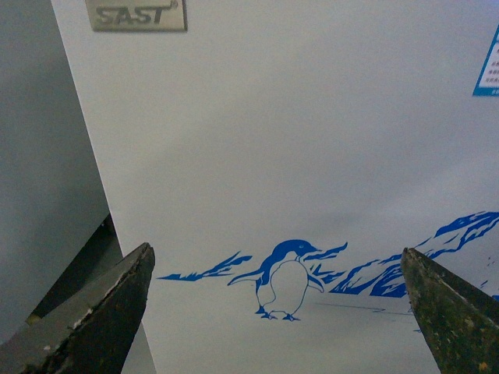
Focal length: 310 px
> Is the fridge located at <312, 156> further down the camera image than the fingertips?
no
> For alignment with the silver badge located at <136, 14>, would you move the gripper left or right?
left
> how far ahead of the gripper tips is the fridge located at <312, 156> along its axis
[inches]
~6.3 in
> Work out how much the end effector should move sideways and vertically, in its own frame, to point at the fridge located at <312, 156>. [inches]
right: 1.7 in / down: 1.4 in
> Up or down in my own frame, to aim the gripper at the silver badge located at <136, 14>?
up
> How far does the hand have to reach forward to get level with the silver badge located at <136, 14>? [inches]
~6.7 in
